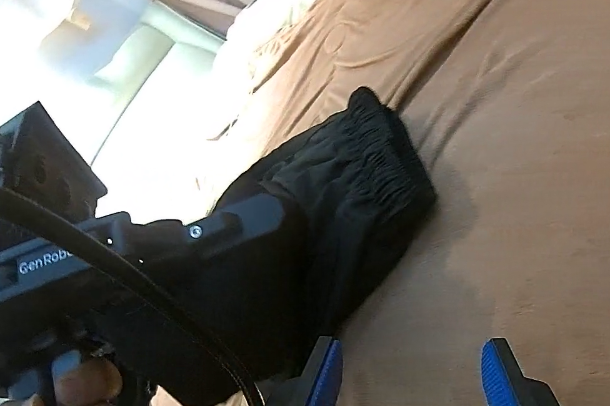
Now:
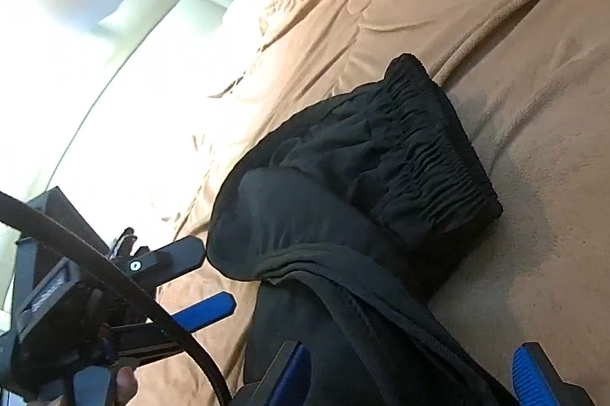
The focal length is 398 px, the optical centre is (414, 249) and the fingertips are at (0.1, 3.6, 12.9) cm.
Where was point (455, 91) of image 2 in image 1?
[407, 112]
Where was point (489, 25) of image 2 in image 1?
[432, 51]
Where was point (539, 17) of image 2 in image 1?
[472, 36]
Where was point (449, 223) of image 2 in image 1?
[393, 208]
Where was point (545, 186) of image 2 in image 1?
[472, 175]
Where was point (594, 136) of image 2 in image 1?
[510, 129]
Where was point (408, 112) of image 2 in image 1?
[365, 131]
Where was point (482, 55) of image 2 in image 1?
[427, 78]
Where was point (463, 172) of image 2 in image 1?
[401, 168]
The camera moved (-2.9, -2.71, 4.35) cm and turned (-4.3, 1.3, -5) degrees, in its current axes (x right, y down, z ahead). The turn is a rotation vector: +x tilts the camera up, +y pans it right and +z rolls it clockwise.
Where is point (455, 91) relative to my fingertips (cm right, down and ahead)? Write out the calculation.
In image 1: (407, 112)
Lens distortion: small
Without the rotation = (407, 112) rotated by (4.3, -1.3, 5) degrees = (411, 77)
Parallax in x = 411 - 455 = -44 px
Pixels from centre = 411 - 414 = -3 px
Depth = (focal length × move right - pixels from centre × move ahead) / parallax = (398 × (-2.9) - (-3) × 4.35) / (-44) = (-1154.2 - (-13.05)) / (-44) = -1141.15 / (-44) = 25.9 cm
Right of the camera ≈ 2.9 cm
Down from the camera ≈ -10.9 cm
From the fingertips = (right, down, depth) - fingertips = (2.9, -10.9, 25.9) - (0.1, 3.6, 12.9) = (2.8, -14.5, 13.0) cm
Between the fingers? no
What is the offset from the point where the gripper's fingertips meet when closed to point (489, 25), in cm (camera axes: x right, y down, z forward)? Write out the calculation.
In image 1: (432, 51)
Lens distortion: too large to triangulate
Depth by eye ≈ 25.3 cm
Right of the camera ≈ 5.5 cm
Down from the camera ≈ -16.3 cm
From the fingertips = (right, down, depth) - fingertips = (5.5, -16.3, 25.3) - (0.1, 3.6, 12.9) = (5.4, -19.9, 12.4) cm
Between the fingers? no
